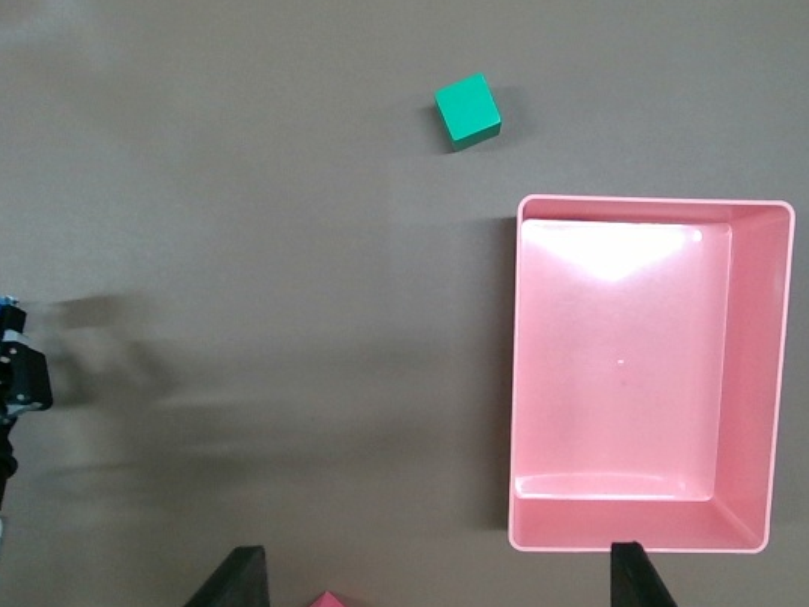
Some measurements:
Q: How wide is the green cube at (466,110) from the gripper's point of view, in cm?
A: 5.4
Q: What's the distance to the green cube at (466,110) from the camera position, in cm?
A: 54.8
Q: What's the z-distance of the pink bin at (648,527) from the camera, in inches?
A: 22.9
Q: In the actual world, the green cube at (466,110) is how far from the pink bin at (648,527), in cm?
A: 44.4
